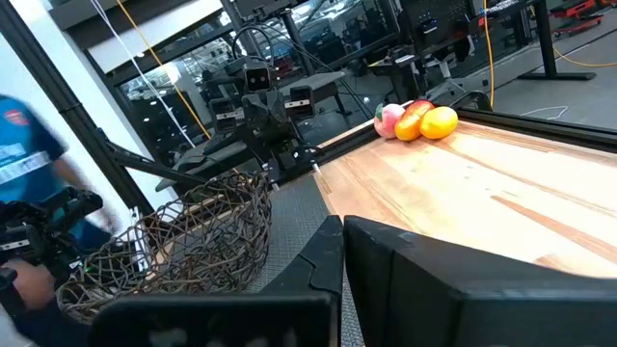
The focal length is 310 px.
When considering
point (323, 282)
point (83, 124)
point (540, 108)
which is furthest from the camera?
point (540, 108)

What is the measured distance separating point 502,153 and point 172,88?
3.796 meters

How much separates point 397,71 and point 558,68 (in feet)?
5.532

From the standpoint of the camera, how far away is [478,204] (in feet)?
1.262

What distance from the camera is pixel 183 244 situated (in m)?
0.668

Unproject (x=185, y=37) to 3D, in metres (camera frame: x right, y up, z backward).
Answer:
(-1.439, 1.525, -3.468)

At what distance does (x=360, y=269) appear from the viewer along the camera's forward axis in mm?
76

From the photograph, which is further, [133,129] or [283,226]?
[133,129]

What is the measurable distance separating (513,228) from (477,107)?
15.70 inches

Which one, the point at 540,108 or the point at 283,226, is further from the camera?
the point at 540,108

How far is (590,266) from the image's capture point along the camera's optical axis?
25.4cm

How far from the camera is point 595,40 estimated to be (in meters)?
3.173

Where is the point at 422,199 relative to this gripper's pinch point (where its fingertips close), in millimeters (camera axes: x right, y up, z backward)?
(146, -19, -339)

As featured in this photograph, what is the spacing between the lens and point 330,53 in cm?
386.0

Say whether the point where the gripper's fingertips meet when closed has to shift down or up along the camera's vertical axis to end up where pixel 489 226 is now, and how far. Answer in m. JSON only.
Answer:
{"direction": "down", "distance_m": 0.040}

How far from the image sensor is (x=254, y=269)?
18.01 inches

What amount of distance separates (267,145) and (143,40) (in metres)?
3.480

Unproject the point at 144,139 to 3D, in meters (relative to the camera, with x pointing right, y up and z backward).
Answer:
(-2.035, 0.407, -3.714)

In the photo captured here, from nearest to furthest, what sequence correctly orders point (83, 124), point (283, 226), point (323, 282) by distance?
point (323, 282)
point (283, 226)
point (83, 124)

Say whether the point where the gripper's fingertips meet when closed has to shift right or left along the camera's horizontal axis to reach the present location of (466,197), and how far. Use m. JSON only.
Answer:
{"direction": "right", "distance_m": 0.189}

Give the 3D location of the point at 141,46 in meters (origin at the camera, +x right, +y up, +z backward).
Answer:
(-1.916, 1.402, -3.425)

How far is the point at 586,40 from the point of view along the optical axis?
10.668 ft

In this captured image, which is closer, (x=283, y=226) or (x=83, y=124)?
(x=283, y=226)

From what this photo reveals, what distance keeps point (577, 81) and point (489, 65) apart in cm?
133.9

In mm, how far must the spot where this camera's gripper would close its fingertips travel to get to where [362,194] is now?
439

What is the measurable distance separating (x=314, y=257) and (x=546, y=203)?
1.203 ft

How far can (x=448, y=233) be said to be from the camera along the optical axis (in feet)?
1.185
